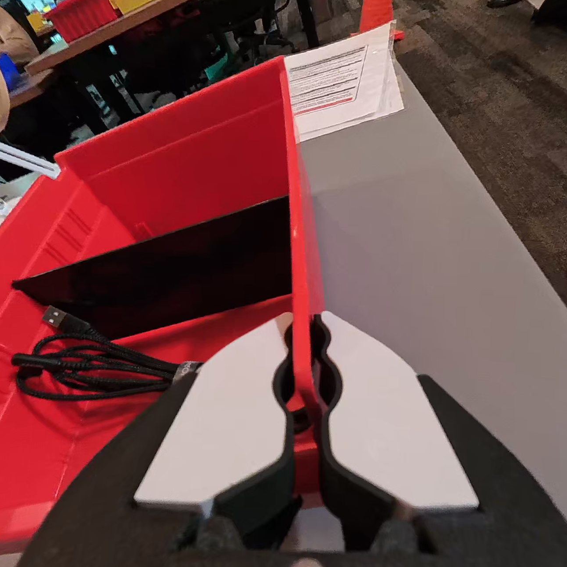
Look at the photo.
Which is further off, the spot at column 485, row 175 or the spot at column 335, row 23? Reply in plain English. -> Of the spot at column 485, row 175 and the spot at column 335, row 23, the camera is farther from the spot at column 335, row 23.
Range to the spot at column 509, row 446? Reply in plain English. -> From the viewpoint of this photo, the spot at column 509, row 446 is 0.15 m away.
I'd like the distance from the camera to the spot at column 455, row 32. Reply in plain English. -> From the viewpoint of this photo, the spot at column 455, row 32 is 2.44 m away.
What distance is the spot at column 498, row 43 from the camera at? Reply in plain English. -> The depth of the spot at column 498, row 43 is 2.11 m.
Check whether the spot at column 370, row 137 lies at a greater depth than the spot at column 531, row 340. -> yes
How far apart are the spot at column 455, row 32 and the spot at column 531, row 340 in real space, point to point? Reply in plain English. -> The distance from the spot at column 455, row 32 to the spot at column 531, row 340 is 2.93 m.
